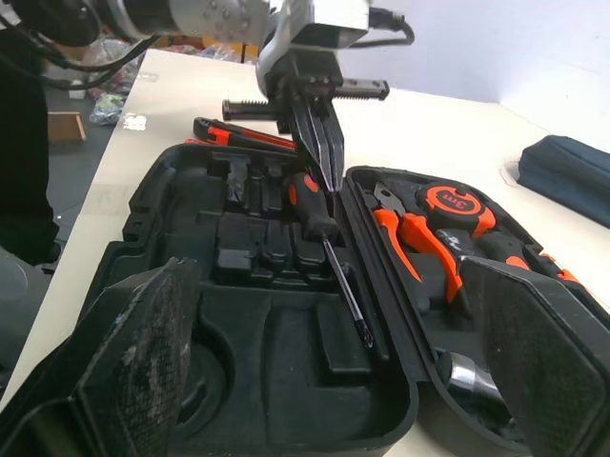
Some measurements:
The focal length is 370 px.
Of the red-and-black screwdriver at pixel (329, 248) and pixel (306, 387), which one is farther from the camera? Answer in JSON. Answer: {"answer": "red-and-black screwdriver at pixel (329, 248)"}
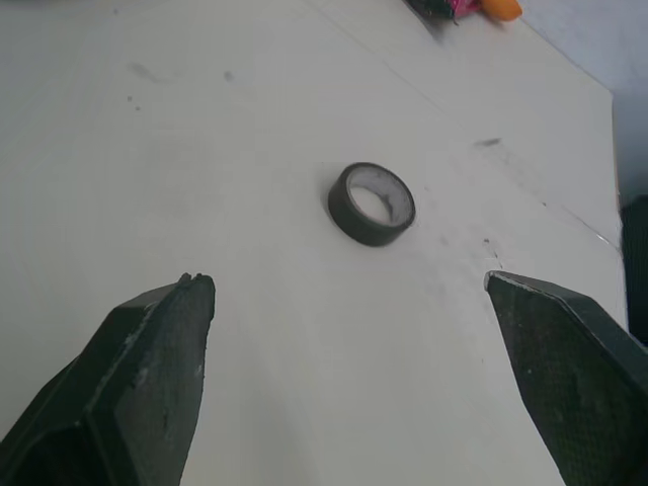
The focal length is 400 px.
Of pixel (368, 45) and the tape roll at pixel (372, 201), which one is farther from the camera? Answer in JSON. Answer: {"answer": "pixel (368, 45)"}
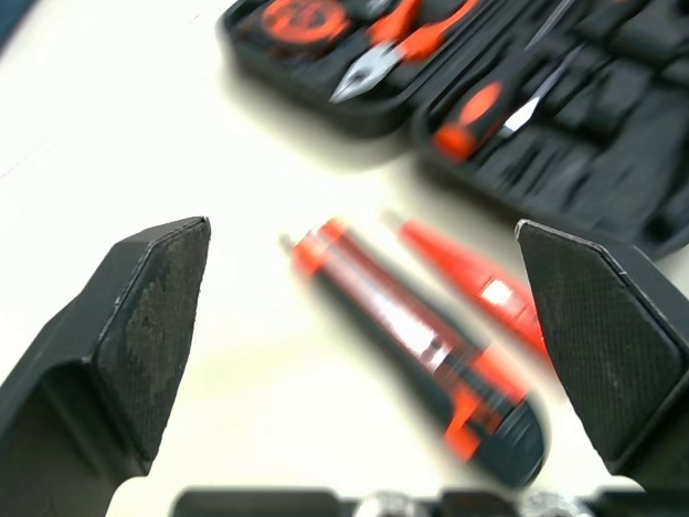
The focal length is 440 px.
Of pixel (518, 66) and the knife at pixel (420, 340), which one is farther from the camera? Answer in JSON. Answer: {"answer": "pixel (518, 66)"}
